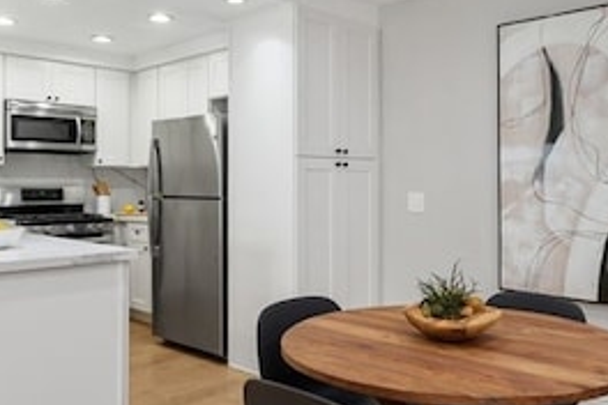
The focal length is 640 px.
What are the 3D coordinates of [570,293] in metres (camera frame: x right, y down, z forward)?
(1.42, 0.48, 3.39)

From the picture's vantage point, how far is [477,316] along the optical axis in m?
1.96

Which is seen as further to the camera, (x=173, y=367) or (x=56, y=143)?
(x=56, y=143)

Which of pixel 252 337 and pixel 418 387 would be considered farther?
pixel 252 337

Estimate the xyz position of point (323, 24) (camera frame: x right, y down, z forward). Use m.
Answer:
(0.13, -1.15, 4.05)

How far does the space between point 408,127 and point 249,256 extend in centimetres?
135

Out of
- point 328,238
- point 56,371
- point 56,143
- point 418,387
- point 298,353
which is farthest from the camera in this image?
point 56,143

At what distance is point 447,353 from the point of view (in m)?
1.84

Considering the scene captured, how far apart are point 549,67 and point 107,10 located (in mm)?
2905

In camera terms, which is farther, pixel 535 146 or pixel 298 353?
pixel 535 146

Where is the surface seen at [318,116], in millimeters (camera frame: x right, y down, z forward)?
(103, -552, 4036)

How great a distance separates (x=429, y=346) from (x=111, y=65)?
4.85 m

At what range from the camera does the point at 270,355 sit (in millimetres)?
2388

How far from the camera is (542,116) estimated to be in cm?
346

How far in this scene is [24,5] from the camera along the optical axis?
4.35 meters

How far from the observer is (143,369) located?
4345 millimetres

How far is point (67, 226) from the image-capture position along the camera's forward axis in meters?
5.49

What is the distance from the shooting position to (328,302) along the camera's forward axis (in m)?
2.65

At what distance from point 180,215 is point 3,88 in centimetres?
191

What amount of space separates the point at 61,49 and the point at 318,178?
2921 mm

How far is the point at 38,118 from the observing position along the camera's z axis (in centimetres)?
540

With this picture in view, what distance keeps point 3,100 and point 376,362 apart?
4.56 m

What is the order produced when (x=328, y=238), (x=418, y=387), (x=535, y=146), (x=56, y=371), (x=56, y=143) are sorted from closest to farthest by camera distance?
1. (x=418, y=387)
2. (x=56, y=371)
3. (x=535, y=146)
4. (x=328, y=238)
5. (x=56, y=143)
